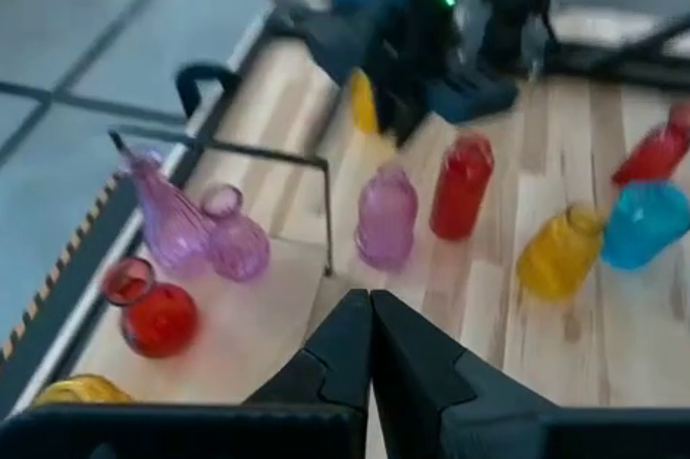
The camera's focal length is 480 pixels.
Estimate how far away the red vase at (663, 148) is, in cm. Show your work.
True size ≈ 4.7 cm
Endpoints: (646, 135), (680, 162)
Size in pixels = √((680 - 646)² + (162 - 135)²) = 43 px
Distance = focal length · true size / size in pixels = 480 · 4.7 / 43 = 52.5 cm
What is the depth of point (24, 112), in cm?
197.9
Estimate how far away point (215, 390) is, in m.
0.42
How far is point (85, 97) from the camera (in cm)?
202.7
